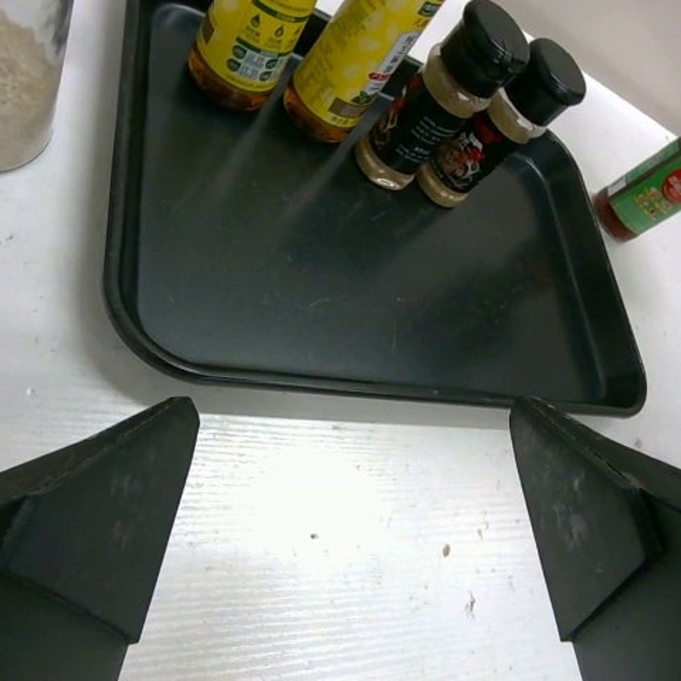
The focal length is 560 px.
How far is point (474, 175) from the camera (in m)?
0.34
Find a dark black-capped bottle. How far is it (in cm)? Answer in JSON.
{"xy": [551, 85], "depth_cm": 28.0}
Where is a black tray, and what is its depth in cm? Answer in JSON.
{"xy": [263, 268], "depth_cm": 26.2}
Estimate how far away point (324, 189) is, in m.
0.31
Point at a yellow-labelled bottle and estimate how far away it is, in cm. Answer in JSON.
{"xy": [365, 43], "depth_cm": 26.3}
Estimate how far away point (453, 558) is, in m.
0.26
